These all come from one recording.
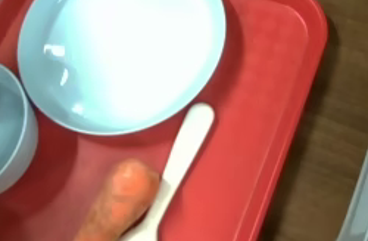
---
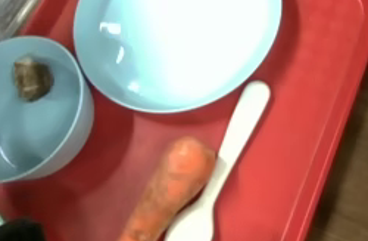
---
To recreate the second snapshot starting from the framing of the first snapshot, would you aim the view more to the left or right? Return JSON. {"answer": "left"}
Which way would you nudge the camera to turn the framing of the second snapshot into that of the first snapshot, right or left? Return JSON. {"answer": "right"}
